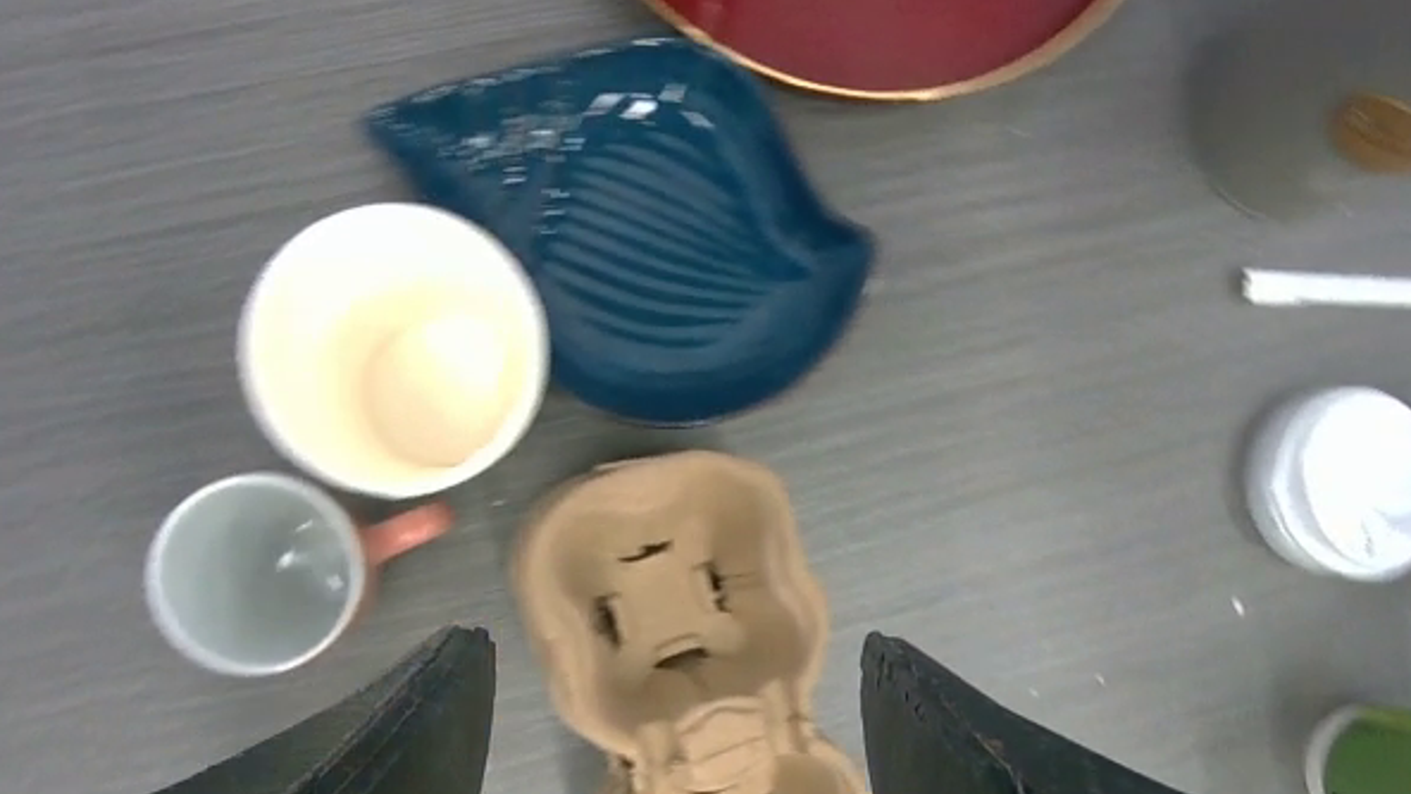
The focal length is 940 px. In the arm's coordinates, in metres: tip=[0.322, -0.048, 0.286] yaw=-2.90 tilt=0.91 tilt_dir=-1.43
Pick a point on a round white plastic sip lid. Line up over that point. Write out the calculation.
Round white plastic sip lid: pixel (1374, 466)
Spot straight below the gripper: (612, 592)
Offset right in the image ≈ 0.355 m
Offset up in the image ≈ 0.055 m
Image right, in the arm's axes = (cos(yaw), sin(yaw)) = (cos(-2.90), sin(-2.90)) = (-0.971, -0.239)
Image up, in the arm's axes = (-sin(yaw), cos(yaw)) = (0.239, -0.971)
Move = offset right × image right + offset up × image up = 0.355 × (-0.971, -0.239) + 0.055 × (0.239, -0.971) = (-0.332, -0.138) m
Target = tip + move = (0.322, -0.048) + (-0.332, -0.138) = (-0.010, -0.186) m
Length of the move = √((-0.332)² + (-0.138)²) = 0.360 m
Lined up before moving (within 0.02 m)? 0.360 ≥ 0.02, so no
